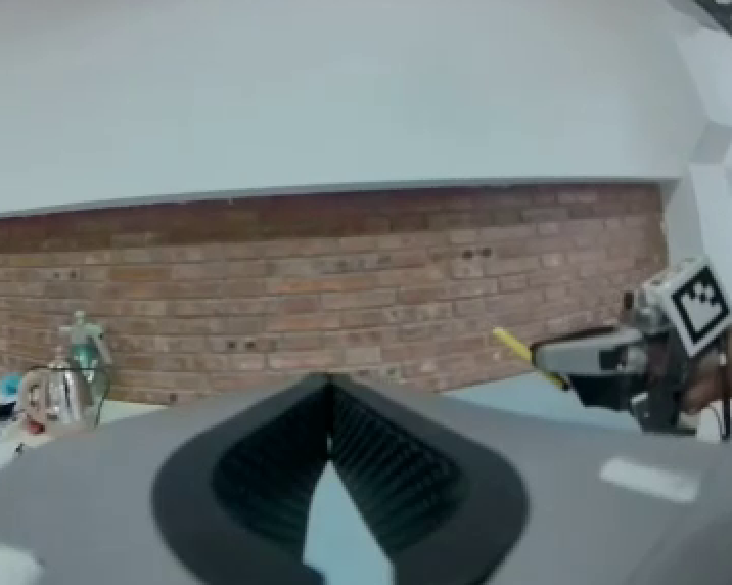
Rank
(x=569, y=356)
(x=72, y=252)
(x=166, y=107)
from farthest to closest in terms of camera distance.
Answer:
(x=72, y=252) > (x=166, y=107) > (x=569, y=356)

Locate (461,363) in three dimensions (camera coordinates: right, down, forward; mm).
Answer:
(302, 228, 991)

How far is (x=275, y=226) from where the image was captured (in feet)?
2.86

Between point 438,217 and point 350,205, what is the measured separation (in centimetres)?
28.3

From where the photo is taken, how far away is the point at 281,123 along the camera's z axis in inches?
28.61

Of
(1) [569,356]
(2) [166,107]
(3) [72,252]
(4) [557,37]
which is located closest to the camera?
(1) [569,356]

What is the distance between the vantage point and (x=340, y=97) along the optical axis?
744 millimetres

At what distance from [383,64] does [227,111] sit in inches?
18.79

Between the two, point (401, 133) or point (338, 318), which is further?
point (338, 318)

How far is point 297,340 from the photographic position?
90.4 cm

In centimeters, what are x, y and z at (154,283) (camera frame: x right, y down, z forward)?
(-64.2, -0.7, 82.3)

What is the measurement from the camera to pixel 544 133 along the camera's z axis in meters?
0.85

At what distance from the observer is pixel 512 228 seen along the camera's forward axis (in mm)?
1002

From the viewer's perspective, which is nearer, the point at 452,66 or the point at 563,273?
the point at 452,66

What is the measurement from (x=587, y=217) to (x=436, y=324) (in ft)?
2.45

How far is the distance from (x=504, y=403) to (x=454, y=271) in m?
0.41

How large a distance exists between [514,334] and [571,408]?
33.2 centimetres

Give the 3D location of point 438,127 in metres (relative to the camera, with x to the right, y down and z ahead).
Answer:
(0.217, -0.459, 0.794)

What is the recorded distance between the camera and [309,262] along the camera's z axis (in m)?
0.90

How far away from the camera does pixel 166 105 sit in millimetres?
668

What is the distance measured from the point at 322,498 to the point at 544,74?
1.33 metres

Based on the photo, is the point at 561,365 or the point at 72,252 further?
the point at 72,252

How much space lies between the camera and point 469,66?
0.79m
